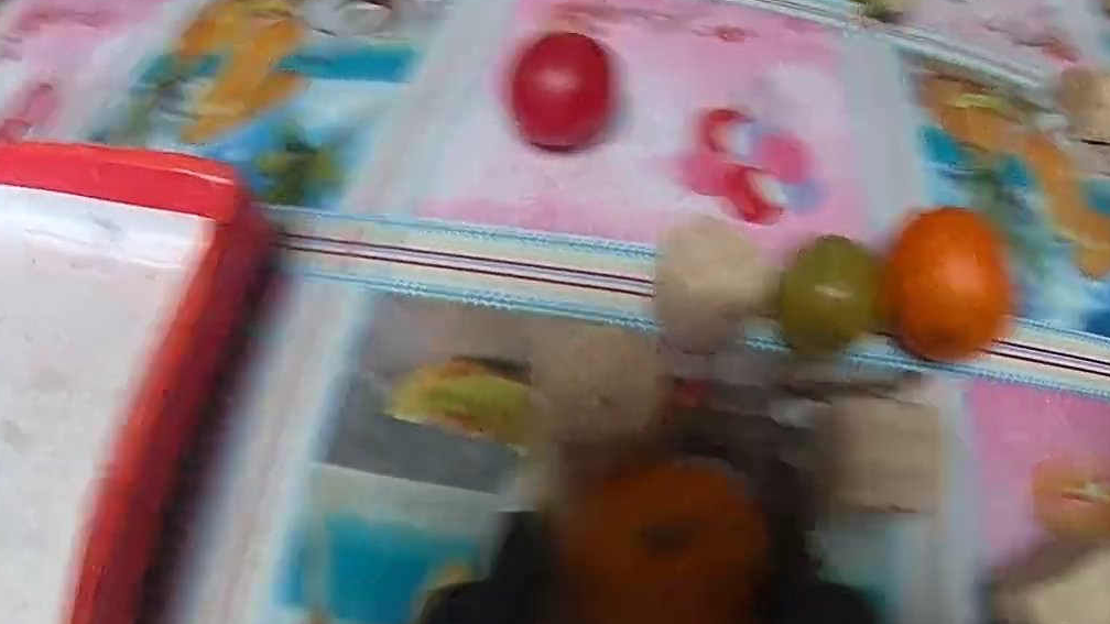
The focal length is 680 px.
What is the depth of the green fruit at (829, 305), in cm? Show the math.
Actual size ≈ 2.5 cm
Edge pixels: (829, 236), (829, 354)
Size in the image = 354 − 236 = 118 px
Depth = focal length × actual size / size in the image = 680 × 2.5 / 118 = 14.4 cm
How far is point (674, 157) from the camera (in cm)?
17.9
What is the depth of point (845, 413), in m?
0.120
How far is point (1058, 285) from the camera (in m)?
0.173
